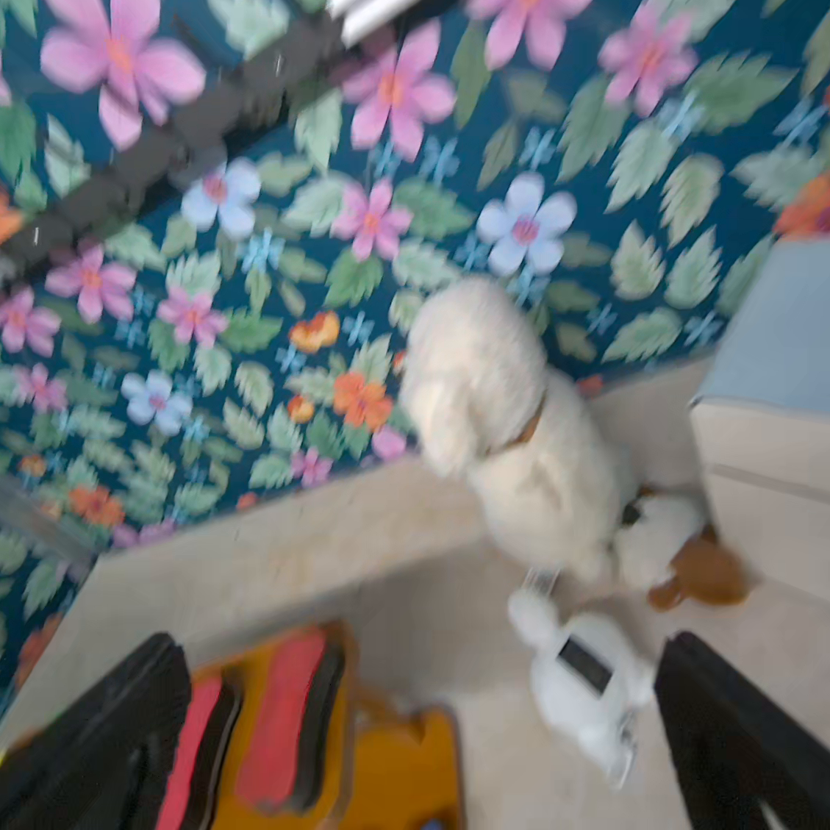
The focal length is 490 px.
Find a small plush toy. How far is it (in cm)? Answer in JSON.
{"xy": [593, 681], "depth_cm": 30.6}
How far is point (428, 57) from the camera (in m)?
0.397
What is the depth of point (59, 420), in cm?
68.5
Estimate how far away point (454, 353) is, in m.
0.329
